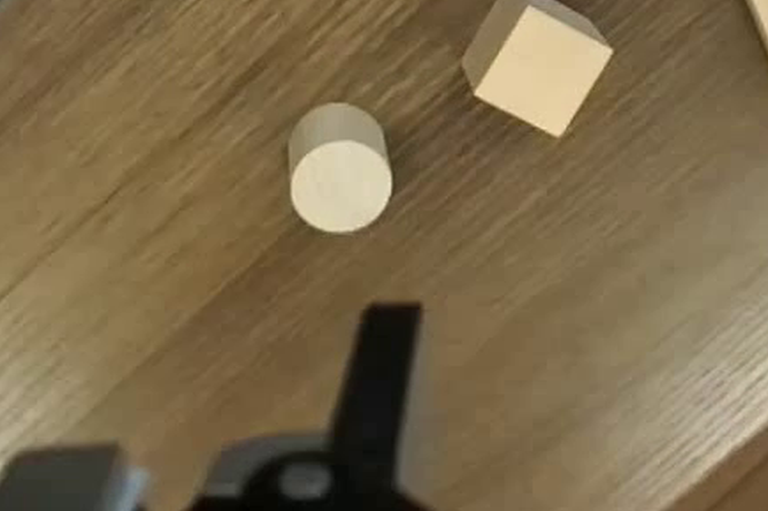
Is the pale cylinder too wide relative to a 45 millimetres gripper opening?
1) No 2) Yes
1
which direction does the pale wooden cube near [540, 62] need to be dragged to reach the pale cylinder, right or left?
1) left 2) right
1
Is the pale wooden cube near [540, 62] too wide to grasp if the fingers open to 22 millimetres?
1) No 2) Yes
2
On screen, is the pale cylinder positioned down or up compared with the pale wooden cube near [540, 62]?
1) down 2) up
1
